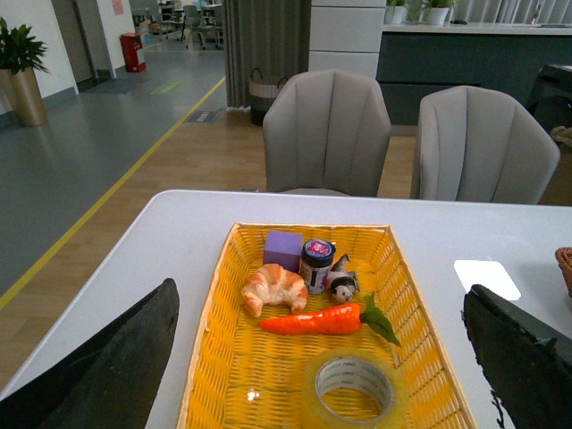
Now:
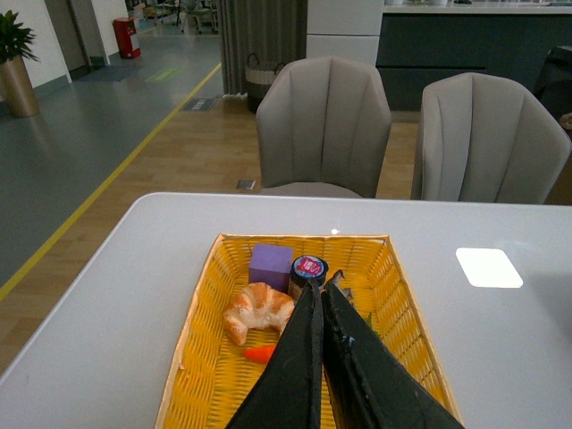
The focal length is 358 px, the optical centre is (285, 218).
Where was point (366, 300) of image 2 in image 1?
[369, 283]
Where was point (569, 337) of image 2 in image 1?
[554, 316]
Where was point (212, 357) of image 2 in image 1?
[231, 327]
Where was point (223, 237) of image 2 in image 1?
[239, 225]
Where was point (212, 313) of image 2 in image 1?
[230, 289]
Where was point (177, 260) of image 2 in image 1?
[194, 248]
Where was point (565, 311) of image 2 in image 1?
[550, 295]
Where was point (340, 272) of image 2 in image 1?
[345, 256]
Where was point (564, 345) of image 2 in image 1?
[549, 323]
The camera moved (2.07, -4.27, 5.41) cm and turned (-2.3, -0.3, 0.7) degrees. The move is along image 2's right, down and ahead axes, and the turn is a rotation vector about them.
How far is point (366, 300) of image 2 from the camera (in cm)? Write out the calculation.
In image 1: (369, 283)
Lens distortion: small
With the camera's turn undone = (369, 283) rotated by (2.3, 0.3, -0.7) degrees = (371, 267)
Shift in y = 267 - 300 = -33 px
Pixels from centre = 267 - 218 = 49 px
Depth = (focal length × move down - pixels from centre × move ahead) / shift = (358 × (-4.27) - 49 × 5.41) / (-33) = (-1528.66 - 265.09) / (-33) = -1793.75 / (-33) = 54.4 cm
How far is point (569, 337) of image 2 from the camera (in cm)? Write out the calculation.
In image 1: (554, 316)
Lens distortion: small
With the camera's turn undone = (554, 316) rotated by (2.3, 0.3, -0.7) degrees = (555, 298)
Shift in y = 298 - 337 = -39 px
Pixels from centre = 298 - 218 = 80 px
Depth = (focal length × move down - pixels from centre × move ahead) / shift = (358 × (-4.27) - 80 × 5.41) / (-39) = (-1528.66 - 432.8) / (-39) = -1961.46 / (-39) = 50.3 cm
